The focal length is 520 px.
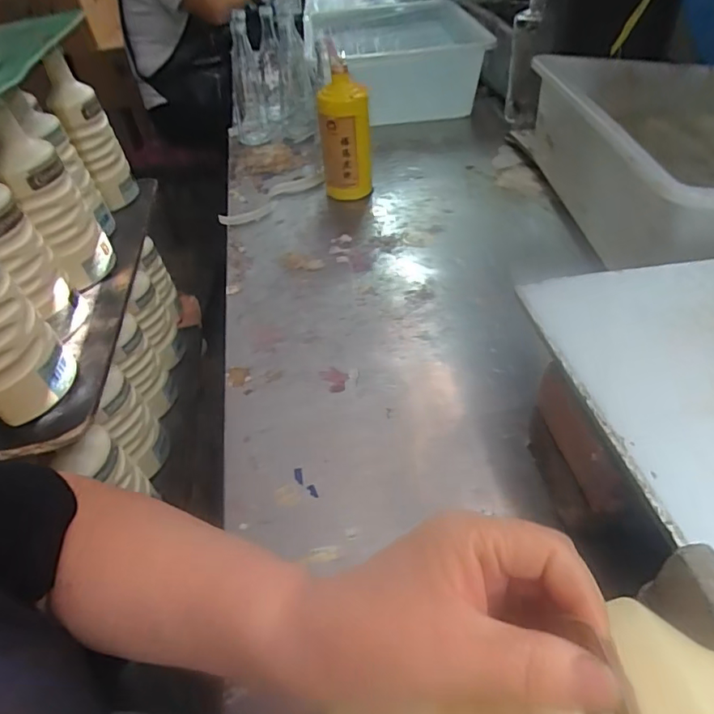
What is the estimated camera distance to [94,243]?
0.679 m

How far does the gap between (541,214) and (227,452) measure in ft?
2.023

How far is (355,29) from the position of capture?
1041 millimetres

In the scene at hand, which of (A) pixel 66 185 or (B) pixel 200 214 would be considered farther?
(B) pixel 200 214

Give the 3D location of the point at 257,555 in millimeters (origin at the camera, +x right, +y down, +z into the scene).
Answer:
(-51, 103, 267)

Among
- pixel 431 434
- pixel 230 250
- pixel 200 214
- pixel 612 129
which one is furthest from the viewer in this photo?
pixel 200 214

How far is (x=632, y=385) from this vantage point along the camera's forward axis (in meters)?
0.385

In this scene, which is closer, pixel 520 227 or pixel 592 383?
pixel 592 383

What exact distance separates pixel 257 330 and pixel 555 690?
515 mm

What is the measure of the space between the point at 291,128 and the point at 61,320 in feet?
2.009

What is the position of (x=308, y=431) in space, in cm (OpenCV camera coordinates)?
(-4.9, 7.5, 52.7)

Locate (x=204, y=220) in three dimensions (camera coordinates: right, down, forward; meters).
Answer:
(-0.499, -0.446, 1.694)

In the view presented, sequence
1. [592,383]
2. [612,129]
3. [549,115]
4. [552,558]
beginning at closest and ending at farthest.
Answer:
[552,558] → [592,383] → [612,129] → [549,115]

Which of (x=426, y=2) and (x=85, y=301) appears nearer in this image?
(x=85, y=301)

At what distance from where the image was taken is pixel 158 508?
322mm

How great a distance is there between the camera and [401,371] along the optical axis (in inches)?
22.85

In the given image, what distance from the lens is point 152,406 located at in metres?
0.793

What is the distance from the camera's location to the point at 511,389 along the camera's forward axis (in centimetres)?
55.7

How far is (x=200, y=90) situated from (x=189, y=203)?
0.517m

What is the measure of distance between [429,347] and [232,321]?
247 mm

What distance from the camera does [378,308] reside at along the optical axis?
66.4cm

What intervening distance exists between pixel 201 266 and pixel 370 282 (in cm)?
118.8

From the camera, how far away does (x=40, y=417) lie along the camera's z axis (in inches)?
20.88
